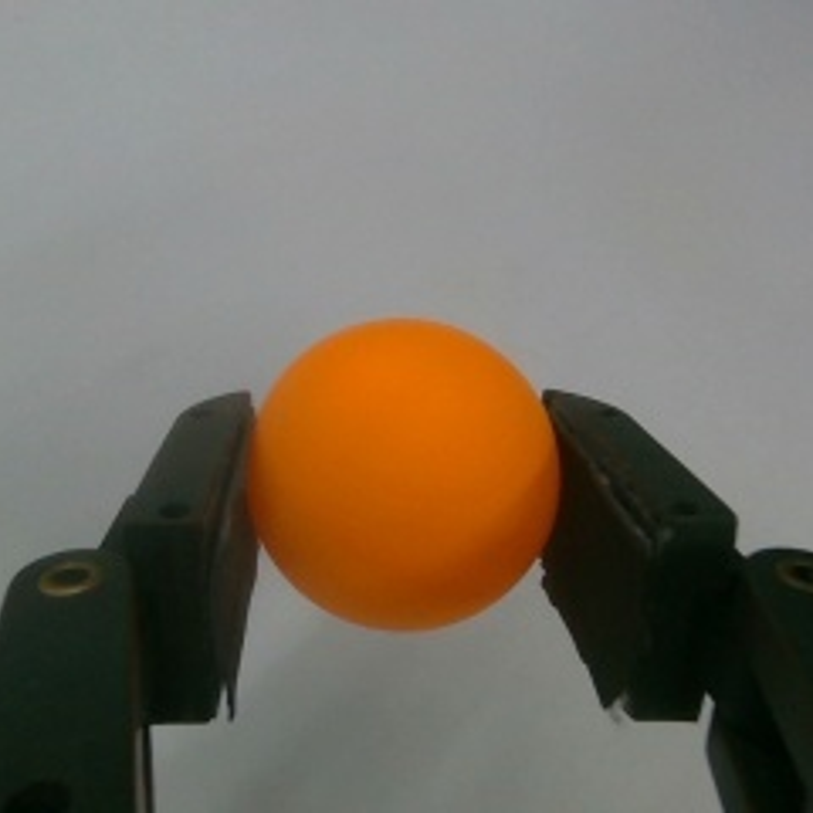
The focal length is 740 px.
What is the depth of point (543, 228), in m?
0.265
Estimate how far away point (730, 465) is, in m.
0.226
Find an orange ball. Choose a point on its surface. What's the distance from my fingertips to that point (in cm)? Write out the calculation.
Where the fingertips would meet: at (388, 455), depth ≈ 11.4 cm
Orange ball: at (401, 492), depth ≈ 6.9 cm
Forward = object depth - fingertip depth = 6.9 - 11.4 = -4.5 cm
Right of the fingertips ≈ -0.3 cm
Down from the fingertips ≈ 0.1 cm
Distance = √(forward² + right² + down²) = √((-4.5)² + (-0.3)² + 0.1²) = 4.5 cm
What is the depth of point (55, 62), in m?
0.259
